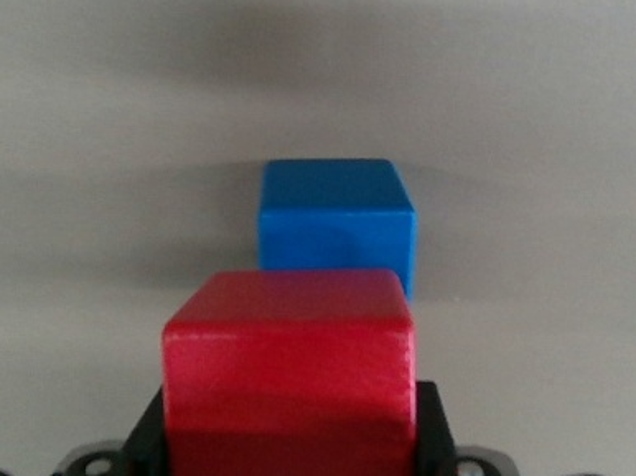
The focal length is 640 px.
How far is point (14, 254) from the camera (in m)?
0.242
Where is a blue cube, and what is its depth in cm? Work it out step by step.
Location: (338, 221)
Edges: (257, 216), (416, 231)
Apparent span = √((416 − 257)² + (231 − 216)²) = 160 px
Real span ≈ 5.0 cm
Distance = focal length × real span / apparent span = 640 × 5.0 / 160 = 20.0 cm
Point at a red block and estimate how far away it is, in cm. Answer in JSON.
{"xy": [289, 434], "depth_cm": 12.8}
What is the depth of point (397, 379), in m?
0.127
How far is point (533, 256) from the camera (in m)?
0.260
